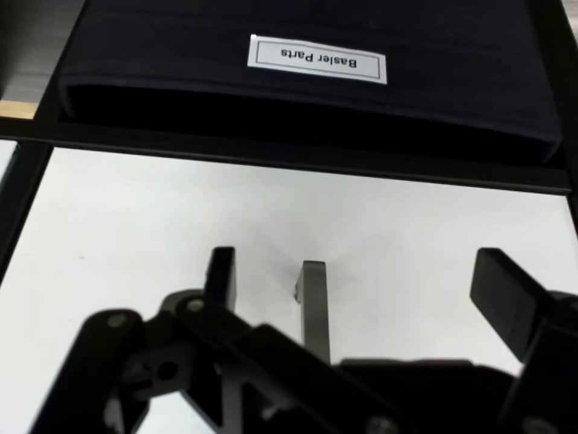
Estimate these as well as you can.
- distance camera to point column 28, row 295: 23.4 cm.
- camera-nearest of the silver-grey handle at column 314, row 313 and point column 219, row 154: The silver-grey handle at column 314, row 313.
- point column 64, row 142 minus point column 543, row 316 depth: 15.6 cm.
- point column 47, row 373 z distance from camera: 21.6 cm.
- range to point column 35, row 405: 20.9 cm.
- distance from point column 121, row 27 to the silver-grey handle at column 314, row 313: 22.5 cm.
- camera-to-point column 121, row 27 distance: 28.9 cm.
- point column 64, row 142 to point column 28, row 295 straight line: 10.1 cm.
